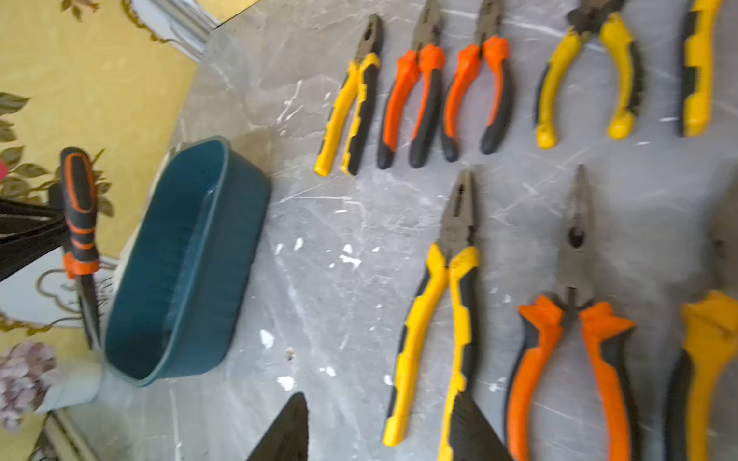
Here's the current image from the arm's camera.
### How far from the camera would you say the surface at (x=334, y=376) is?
26.0cm

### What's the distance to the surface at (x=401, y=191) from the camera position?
27.7cm

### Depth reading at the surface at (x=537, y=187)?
21.4cm

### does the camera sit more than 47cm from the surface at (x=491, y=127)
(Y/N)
N

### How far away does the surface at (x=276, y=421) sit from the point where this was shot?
8.2cm

